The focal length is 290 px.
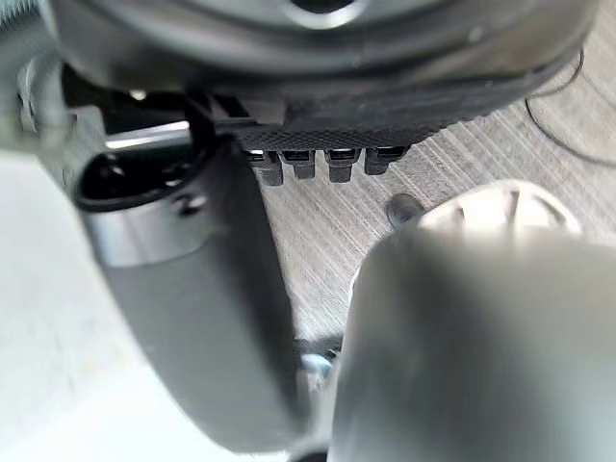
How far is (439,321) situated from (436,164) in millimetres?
592

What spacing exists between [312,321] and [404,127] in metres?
0.656

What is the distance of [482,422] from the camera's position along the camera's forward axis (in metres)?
0.082

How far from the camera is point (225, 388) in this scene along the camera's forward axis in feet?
0.225

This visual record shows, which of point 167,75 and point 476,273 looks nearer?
point 167,75

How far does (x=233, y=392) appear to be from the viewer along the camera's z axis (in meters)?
0.070

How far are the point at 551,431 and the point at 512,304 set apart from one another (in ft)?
0.115

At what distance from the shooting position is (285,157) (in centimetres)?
11.7

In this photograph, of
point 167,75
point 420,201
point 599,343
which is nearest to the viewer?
point 167,75

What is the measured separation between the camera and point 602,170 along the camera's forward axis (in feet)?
1.800

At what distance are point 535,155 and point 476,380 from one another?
66.8 centimetres

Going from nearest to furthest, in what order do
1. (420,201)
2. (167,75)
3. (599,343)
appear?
(167,75) → (599,343) → (420,201)

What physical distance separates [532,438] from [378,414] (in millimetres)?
42

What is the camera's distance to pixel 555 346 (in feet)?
0.218

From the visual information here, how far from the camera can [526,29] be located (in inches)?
1.67

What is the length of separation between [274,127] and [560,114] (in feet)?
2.356

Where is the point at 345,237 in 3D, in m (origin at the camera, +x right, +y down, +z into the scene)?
(0.071, 0.003, 0.653)

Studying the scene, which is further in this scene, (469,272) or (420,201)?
(420,201)

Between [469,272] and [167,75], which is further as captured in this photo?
[469,272]

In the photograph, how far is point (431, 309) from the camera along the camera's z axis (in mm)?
83

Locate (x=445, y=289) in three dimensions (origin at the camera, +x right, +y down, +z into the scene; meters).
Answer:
(0.038, 0.016, 0.085)

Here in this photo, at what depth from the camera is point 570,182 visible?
559mm

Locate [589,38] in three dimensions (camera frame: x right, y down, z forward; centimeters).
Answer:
(52.7, -37.8, 53.5)
